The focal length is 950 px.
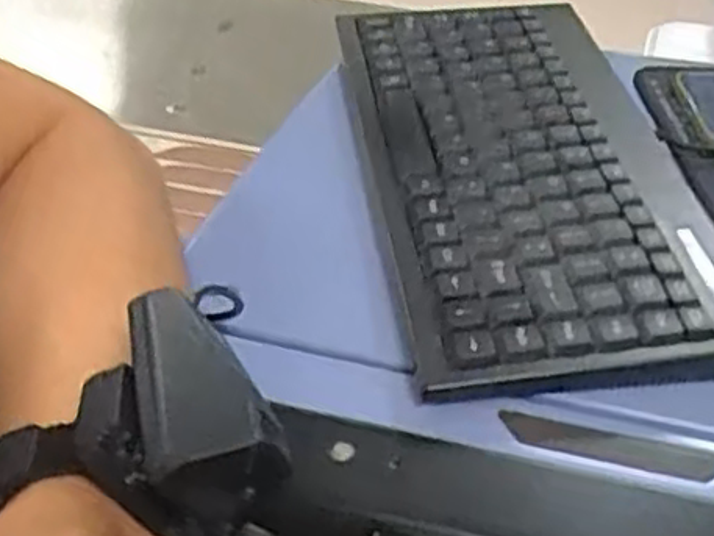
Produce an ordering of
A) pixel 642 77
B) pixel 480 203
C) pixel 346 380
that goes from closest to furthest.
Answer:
pixel 346 380
pixel 480 203
pixel 642 77

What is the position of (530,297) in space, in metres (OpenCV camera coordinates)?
(0.069, 0.012, 0.375)

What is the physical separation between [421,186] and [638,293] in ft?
0.368

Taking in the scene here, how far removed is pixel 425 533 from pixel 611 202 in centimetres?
17.7

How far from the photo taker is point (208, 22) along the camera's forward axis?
1113 mm

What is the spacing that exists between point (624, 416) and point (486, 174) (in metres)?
0.134

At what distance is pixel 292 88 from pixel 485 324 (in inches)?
27.48

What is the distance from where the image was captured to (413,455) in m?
0.342

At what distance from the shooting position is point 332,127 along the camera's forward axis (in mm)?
494

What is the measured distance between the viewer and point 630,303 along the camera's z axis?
14.61 inches

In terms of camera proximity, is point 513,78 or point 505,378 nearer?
point 505,378

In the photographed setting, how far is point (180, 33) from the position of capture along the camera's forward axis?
110.7 cm

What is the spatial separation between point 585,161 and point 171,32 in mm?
785

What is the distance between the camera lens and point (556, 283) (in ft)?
1.248

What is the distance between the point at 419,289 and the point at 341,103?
0.153 meters

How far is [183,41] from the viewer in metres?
1.100

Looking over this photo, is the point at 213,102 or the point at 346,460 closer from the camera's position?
the point at 346,460

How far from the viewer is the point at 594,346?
0.356 meters

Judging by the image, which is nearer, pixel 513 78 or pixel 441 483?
pixel 441 483

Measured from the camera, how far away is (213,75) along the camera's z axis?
1061 millimetres

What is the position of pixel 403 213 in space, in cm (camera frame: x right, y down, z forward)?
(2.1, -2.4, 42.3)

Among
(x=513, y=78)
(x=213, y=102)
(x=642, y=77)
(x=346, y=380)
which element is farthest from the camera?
(x=213, y=102)

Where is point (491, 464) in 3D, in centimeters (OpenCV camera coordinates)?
(4.8, 7.1, 34.1)
